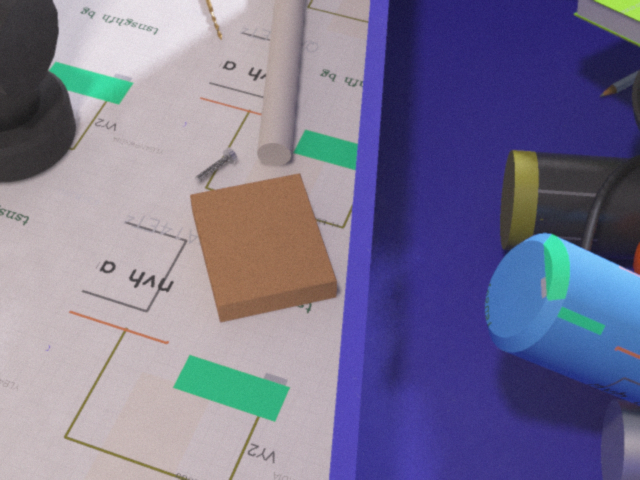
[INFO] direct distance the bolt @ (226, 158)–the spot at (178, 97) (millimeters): 82
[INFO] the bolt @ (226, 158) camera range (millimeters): 778
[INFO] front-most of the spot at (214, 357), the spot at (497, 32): spot at (214, 357)
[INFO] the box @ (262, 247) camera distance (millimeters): 712
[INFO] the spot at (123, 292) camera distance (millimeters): 714
